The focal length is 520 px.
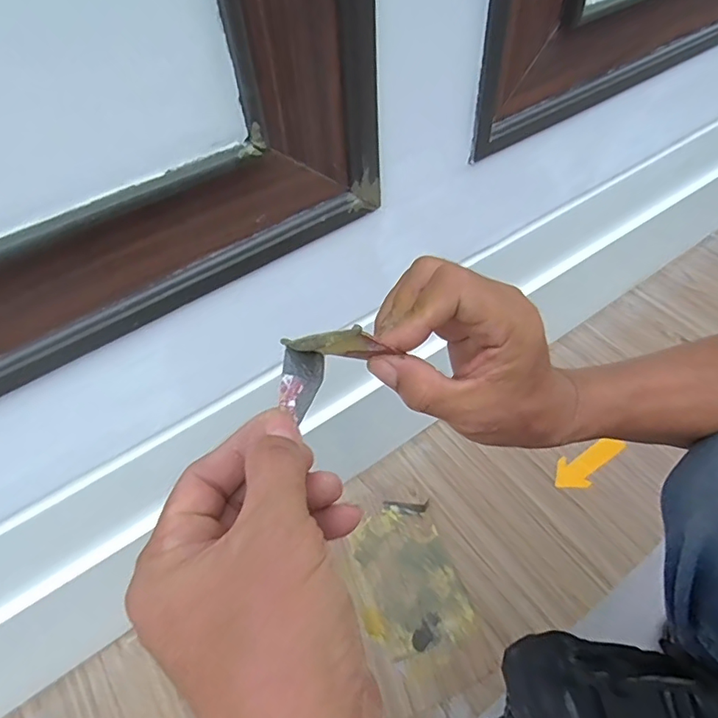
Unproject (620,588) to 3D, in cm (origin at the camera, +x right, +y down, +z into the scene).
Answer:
(30.9, 27.0, 61.8)

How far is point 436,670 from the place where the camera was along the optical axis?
580mm

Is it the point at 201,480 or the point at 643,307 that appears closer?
the point at 201,480

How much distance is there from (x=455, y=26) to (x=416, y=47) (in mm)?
37

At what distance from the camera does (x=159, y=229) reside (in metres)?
0.34

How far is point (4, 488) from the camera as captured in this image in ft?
1.33

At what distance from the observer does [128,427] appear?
432 mm

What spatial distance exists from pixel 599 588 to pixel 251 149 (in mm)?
611

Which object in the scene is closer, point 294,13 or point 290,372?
point 290,372

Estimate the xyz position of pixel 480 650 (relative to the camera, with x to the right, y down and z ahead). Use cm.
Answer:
(13.6, 32.8, 58.8)

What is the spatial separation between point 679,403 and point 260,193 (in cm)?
30.3

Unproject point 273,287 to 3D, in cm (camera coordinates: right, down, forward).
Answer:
(-7.0, -5.8, 42.6)

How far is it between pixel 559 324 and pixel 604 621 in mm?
1509

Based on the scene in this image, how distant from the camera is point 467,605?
2.019 ft

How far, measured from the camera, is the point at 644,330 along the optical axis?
2.779ft

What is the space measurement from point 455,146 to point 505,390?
10.82 inches

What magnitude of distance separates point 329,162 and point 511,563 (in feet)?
1.70

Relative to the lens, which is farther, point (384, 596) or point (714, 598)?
point (384, 596)

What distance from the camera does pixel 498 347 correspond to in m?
0.26

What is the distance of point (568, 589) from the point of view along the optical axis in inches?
24.51

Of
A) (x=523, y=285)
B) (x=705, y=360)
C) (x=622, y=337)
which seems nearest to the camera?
(x=705, y=360)

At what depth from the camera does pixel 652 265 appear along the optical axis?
1.66m

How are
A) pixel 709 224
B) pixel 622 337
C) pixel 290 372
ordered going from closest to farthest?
pixel 290 372 < pixel 622 337 < pixel 709 224
